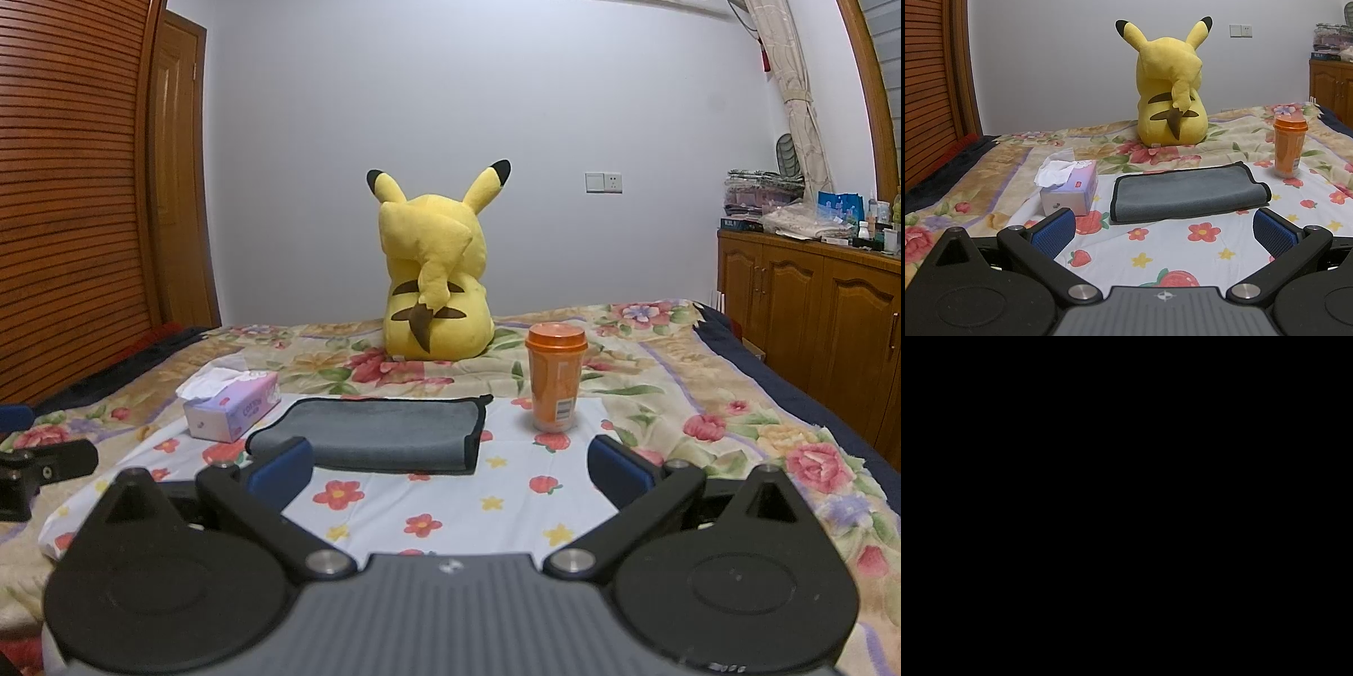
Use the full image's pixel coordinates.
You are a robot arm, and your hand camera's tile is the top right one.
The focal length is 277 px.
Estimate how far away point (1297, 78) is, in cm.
197.1
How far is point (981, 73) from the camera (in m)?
1.661
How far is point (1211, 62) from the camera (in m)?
1.873
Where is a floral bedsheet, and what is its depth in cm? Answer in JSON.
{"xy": [1201, 245], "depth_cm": 41.0}
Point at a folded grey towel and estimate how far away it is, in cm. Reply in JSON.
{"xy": [1188, 191], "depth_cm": 55.5}
